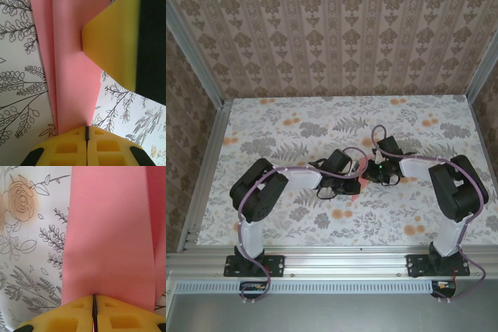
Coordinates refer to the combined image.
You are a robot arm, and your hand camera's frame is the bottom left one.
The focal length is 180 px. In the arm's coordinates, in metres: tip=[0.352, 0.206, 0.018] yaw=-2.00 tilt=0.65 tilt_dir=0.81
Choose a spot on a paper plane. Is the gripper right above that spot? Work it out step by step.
Paper plane: at (110, 224)
Spot straight below the gripper: (101, 297)
Offset right in the picture ≈ 0.007 m
Offset up in the picture ≈ 0.042 m
Picture right, in the arm's axes = (cos(yaw), sin(yaw)) = (cos(-2.00), sin(-2.00)) = (-0.416, -0.909)
Picture up, in the arm's axes = (-sin(yaw), cos(yaw)) = (0.909, -0.416)
Move = offset right × picture right + offset up × picture up = 0.007 × (-0.416, -0.909) + 0.042 × (0.909, -0.416) = (0.035, -0.024) m
Target = tip + move = (0.352, 0.206) + (0.035, -0.024) = (0.387, 0.182) m
Length of the move = √(0.035² + (-0.024)²) = 0.042 m
Lined up (within 0.02 m)? 0.042 ≥ 0.02, so no
